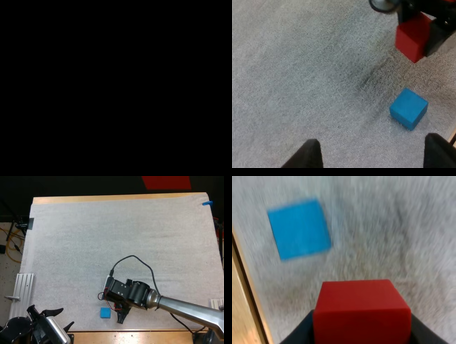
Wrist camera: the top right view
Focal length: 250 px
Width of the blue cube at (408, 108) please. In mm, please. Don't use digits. forty-eight millimetres
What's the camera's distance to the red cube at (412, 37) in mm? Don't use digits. three hundred four millimetres
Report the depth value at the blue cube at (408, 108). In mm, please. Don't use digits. three hundred fifty-seven millimetres
